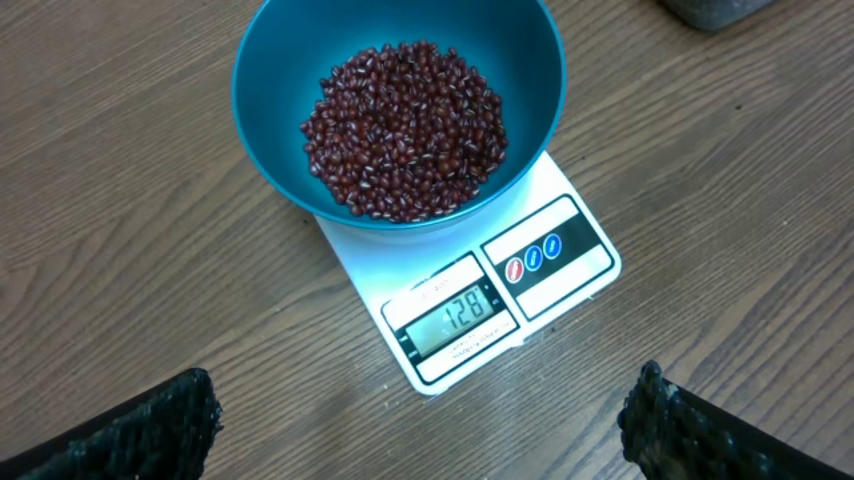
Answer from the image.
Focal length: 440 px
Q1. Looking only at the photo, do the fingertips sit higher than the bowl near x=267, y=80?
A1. no

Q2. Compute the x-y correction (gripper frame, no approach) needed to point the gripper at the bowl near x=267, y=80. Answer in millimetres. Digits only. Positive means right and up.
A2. -89, +47

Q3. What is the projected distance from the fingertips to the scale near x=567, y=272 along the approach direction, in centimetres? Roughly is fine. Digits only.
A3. 16

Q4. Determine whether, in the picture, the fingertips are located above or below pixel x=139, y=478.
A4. above

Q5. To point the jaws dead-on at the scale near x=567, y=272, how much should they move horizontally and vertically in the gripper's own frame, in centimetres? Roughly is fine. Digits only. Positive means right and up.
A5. +9, -6

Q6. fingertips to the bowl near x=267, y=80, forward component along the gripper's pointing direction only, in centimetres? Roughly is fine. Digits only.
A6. 18

